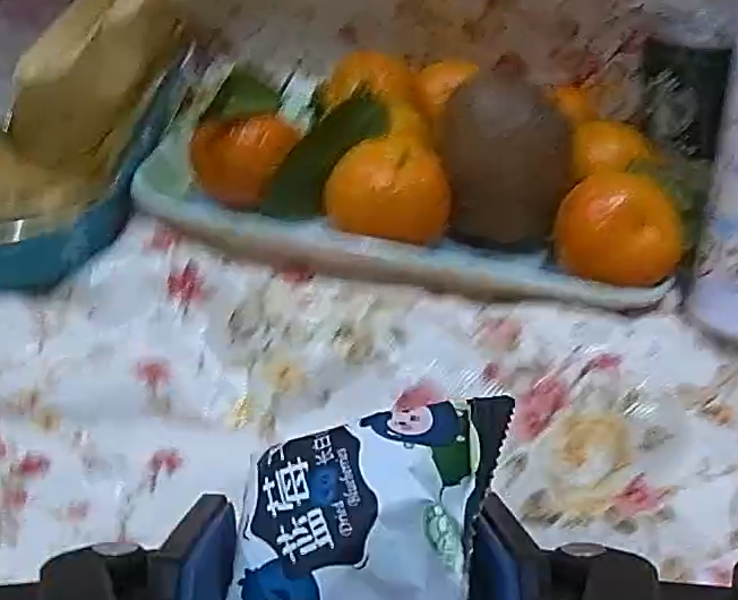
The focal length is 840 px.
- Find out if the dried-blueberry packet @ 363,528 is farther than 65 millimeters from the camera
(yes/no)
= yes
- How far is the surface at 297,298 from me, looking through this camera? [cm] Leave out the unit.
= 24.4
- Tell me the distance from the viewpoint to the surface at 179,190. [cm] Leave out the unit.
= 28.8
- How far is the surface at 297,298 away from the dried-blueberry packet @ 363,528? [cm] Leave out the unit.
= 12.6
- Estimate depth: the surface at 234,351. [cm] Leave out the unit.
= 22.9
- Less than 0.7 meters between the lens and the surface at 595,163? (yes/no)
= yes
